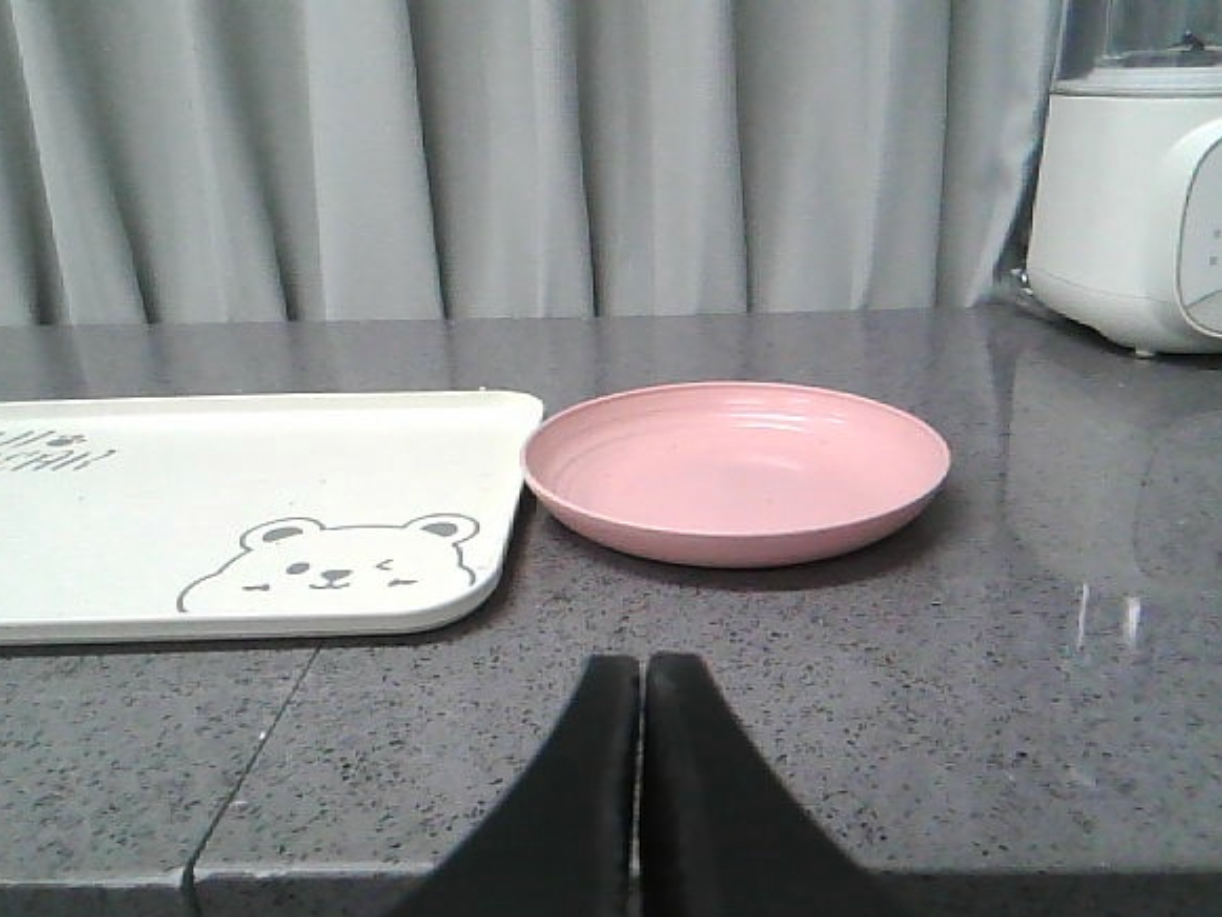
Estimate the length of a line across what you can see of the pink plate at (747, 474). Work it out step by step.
Actual size ~ 18.5 cm
Opposite edges: (526, 474), (945, 474)
Apparent size = 945 - 526 = 419 px
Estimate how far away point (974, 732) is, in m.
0.323
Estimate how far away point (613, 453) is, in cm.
52.9
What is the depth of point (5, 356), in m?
0.799
